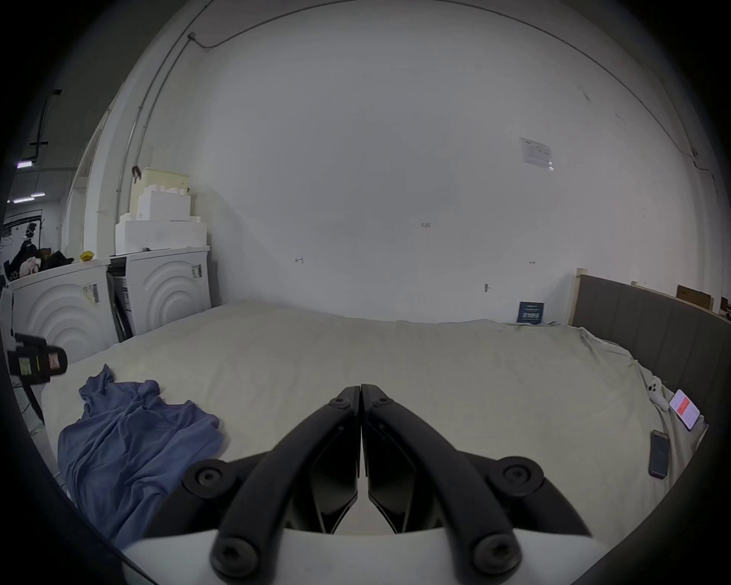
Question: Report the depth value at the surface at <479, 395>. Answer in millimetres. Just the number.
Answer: 442

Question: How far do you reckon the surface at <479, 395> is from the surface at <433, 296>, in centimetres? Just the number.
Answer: 65

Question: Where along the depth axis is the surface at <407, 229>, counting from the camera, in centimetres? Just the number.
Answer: 100

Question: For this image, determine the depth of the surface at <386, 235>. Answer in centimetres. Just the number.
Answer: 102

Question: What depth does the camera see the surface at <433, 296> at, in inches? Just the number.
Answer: 41

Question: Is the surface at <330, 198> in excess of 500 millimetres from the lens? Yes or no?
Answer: Yes

